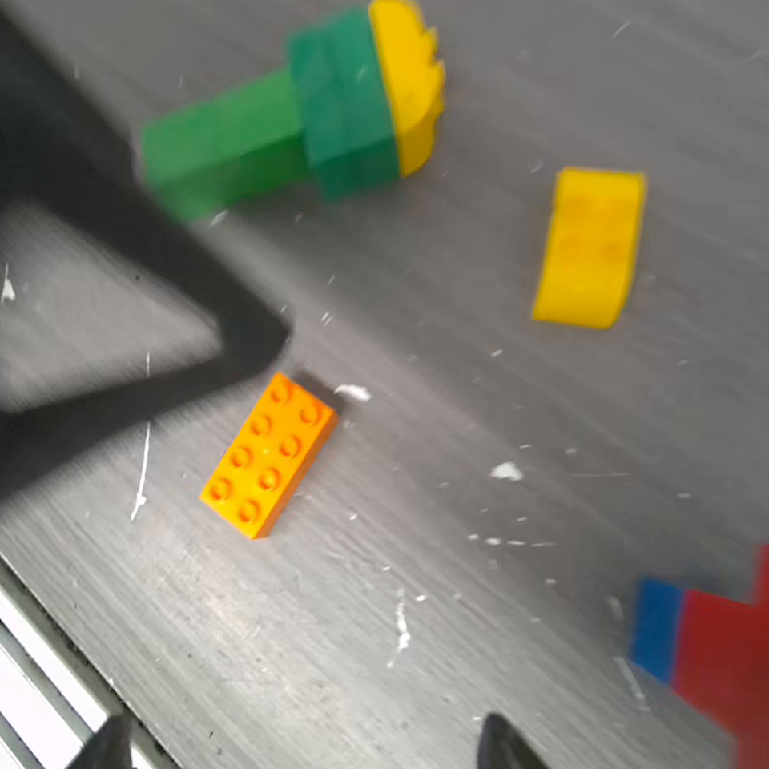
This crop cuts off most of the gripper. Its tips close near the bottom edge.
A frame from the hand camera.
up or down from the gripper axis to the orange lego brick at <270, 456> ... down
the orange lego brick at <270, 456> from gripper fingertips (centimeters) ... 14.1
